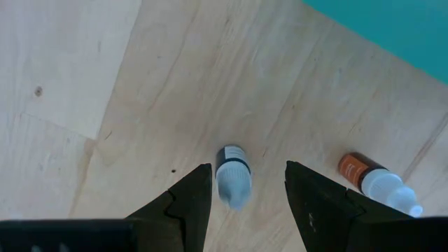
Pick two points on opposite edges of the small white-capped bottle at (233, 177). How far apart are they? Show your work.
Physical size ≈ 1.6 cm
Endpoints: (215, 177), (250, 177)
Apparent size = 250 − 215 = 35 px
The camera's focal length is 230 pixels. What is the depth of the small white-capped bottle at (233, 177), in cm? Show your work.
Distance = focal length × physical size / apparent size = 230 × 1.6 / 35 = 10.5 cm
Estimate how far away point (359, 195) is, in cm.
6.9
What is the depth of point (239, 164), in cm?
10.9
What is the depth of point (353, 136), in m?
0.139
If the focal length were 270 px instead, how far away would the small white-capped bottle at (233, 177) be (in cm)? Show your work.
Distance = focal length × physical size / apparent size = 270 × 1.6 / 35 = 12.3 cm
